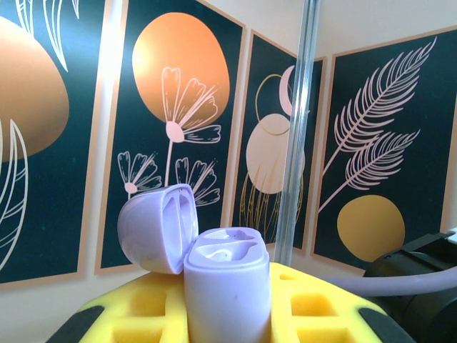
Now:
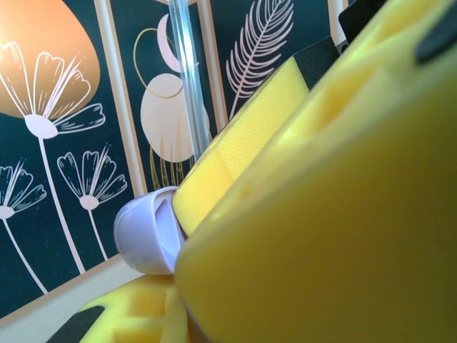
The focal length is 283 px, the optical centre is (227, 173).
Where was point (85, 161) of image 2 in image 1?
[195, 168]
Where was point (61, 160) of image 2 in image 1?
[179, 162]
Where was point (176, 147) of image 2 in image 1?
[269, 180]
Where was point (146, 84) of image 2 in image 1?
[259, 119]
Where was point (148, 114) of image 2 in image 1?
[253, 144]
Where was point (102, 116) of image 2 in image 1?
[218, 136]
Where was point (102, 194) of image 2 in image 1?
[198, 199]
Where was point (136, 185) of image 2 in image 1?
[226, 201]
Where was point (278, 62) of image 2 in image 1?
[388, 127]
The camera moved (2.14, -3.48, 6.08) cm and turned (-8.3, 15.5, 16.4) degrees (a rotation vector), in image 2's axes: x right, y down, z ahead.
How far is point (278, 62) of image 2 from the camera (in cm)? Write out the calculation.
In image 1: (388, 127)
Lens distortion: small
Without the rotation = (388, 127) rotated by (8.3, -15.5, -16.4) degrees = (280, 60)
Shift in x = 280 - 278 = 2 px, too small to triangulate
Estimated depth ≈ 72.3 cm
